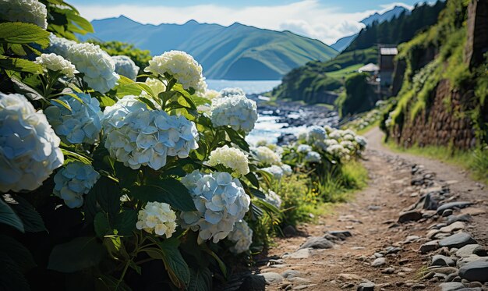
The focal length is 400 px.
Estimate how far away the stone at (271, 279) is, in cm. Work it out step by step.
Edges: (259, 274), (283, 279)
Real size ≈ 17.1 cm
Size in pixels = √((283 - 259)² + (279 - 274)²) = 25 px
Distance = focal length × real size / size in pixels = 400 × 17.1 / 25 = 273.6 cm
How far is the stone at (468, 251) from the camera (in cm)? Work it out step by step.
Edges: (455, 252), (484, 248)
Real size ≈ 19.4 cm
Size in pixels = √((484 - 455)² + (252 - 248)²) = 29 px
Distance = focal length × real size / size in pixels = 400 × 19.4 / 29 = 267.6 cm
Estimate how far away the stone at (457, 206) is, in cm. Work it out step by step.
Edges: (436, 211), (472, 202)
Real size ≈ 38.4 cm
Size in pixels = √((472 - 436)² + (211 - 202)²) = 37 px
Distance = focal length × real size / size in pixels = 400 × 38.4 / 37 = 415.1 cm
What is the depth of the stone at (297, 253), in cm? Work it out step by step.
Edges: (282, 256), (311, 253)
Real size ≈ 24.8 cm
Size in pixels = √((311 - 282)² + (256 - 253)²) = 29 px
Distance = focal length × real size / size in pixels = 400 × 24.8 / 29 = 342.1 cm
